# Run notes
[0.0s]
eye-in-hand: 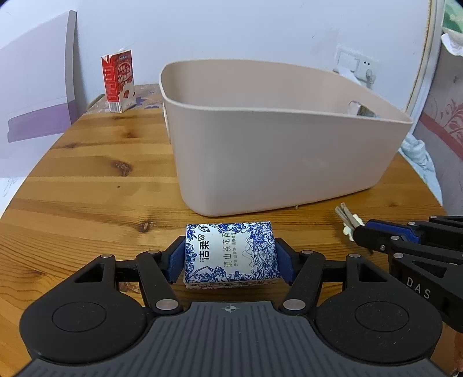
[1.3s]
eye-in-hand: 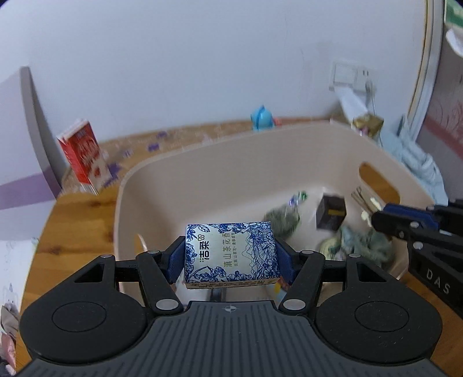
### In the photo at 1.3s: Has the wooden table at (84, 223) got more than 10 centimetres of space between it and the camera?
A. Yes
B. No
A.

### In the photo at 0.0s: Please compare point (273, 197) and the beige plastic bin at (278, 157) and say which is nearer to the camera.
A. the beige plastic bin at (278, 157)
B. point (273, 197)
A.

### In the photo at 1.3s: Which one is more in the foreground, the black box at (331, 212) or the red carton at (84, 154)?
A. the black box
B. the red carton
A.

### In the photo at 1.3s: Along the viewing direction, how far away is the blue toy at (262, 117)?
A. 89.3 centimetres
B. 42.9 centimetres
B.

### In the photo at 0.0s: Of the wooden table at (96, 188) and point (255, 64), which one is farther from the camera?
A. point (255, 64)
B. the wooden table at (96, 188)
A.

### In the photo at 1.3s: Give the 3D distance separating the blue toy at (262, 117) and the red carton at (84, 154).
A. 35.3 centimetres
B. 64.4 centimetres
A.

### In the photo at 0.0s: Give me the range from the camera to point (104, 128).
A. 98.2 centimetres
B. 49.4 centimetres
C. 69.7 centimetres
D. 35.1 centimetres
D.

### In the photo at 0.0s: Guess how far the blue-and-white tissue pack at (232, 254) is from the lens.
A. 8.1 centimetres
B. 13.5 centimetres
B.

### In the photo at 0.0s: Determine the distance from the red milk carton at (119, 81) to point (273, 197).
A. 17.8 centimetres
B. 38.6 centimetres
B.

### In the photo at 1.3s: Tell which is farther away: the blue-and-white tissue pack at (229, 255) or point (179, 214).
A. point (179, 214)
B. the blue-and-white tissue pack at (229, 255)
A.

